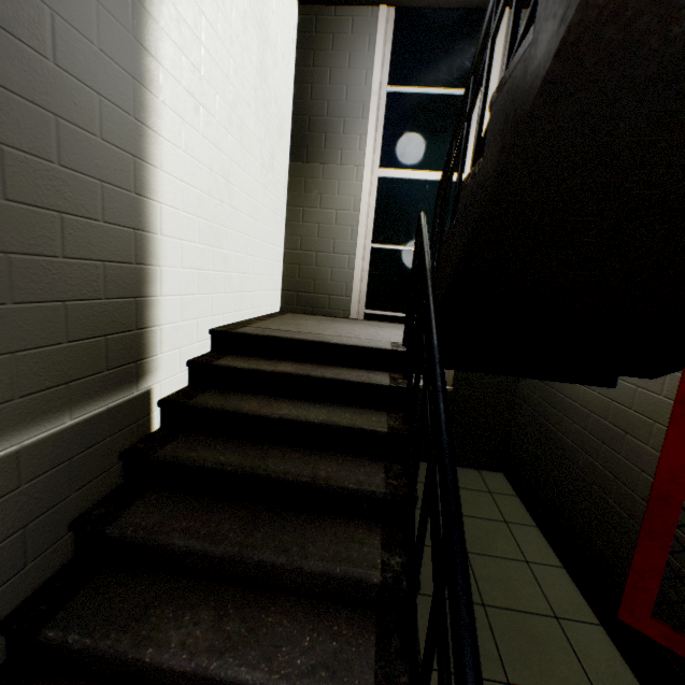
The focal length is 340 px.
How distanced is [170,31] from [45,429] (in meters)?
2.02

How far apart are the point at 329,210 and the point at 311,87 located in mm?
1339

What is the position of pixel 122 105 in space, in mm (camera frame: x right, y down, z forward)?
(-979, -1052, 1526)

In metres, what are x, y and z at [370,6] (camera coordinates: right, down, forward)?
(0.30, -3.60, 3.68)

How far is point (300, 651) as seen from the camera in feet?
4.04

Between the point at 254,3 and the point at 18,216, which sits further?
the point at 254,3

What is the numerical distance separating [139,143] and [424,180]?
326cm

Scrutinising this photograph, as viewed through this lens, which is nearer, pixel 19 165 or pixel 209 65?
pixel 19 165

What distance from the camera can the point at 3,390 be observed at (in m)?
1.17

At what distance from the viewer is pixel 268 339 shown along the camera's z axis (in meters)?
2.50

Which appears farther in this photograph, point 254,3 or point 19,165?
point 254,3

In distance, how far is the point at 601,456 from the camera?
2.58 metres

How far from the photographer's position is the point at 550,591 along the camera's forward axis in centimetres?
264

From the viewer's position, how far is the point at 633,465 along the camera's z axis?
2.27 meters

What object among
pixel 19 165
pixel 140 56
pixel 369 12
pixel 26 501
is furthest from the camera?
pixel 369 12

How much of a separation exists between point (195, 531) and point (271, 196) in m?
3.13

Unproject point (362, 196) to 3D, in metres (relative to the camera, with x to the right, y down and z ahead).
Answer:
(0.24, -1.70, 3.98)

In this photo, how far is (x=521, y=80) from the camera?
828 millimetres

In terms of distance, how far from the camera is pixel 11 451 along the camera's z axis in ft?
3.98

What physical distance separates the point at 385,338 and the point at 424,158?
2.49 m

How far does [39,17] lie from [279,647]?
231 centimetres

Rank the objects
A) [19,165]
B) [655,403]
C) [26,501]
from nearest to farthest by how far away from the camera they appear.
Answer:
[19,165], [26,501], [655,403]

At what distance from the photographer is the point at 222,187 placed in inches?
98.7
